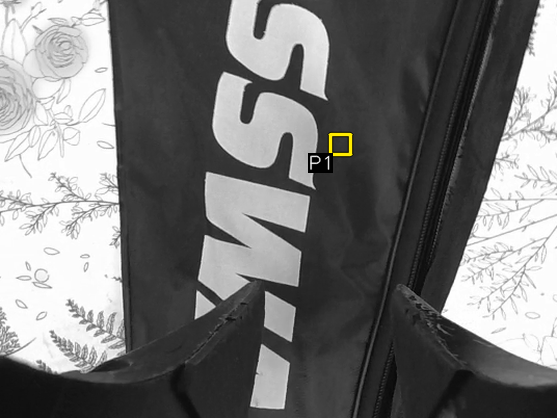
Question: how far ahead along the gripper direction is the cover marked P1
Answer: 7.4 cm

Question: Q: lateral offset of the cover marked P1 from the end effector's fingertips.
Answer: Right by 0.6 cm

